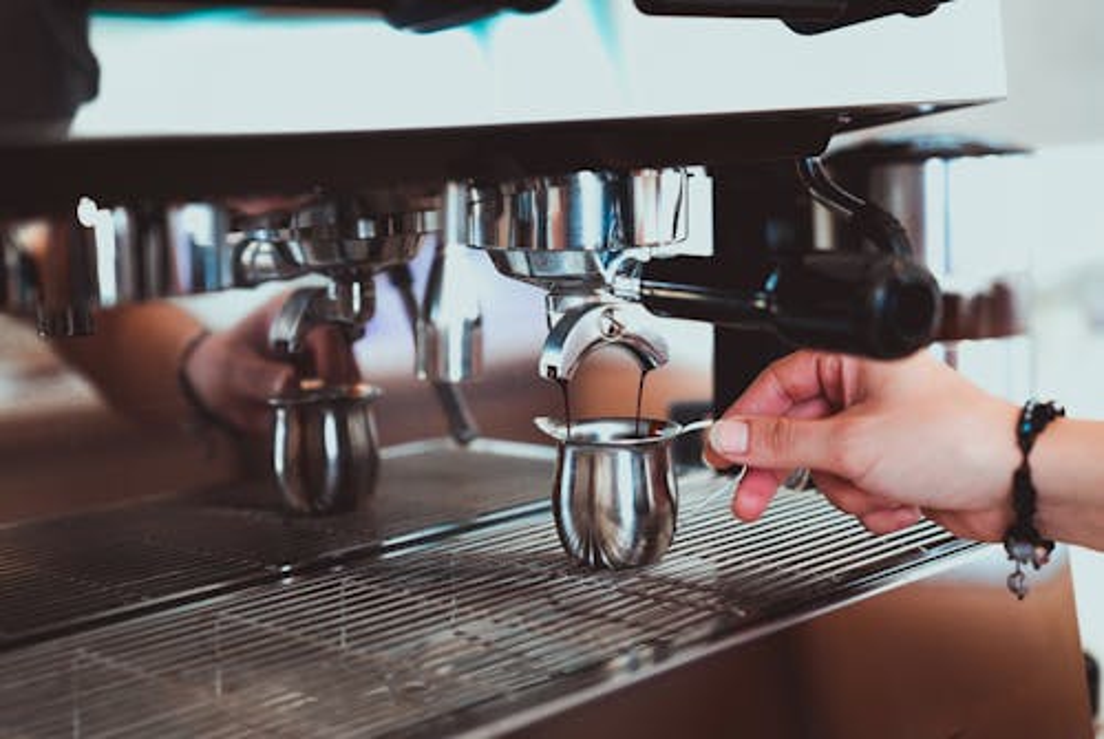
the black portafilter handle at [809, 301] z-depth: 32.2in
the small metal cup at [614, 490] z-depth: 37.4in
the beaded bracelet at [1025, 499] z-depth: 37.2in
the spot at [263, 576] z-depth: 38.0in
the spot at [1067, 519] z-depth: 37.5in
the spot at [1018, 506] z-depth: 37.3in
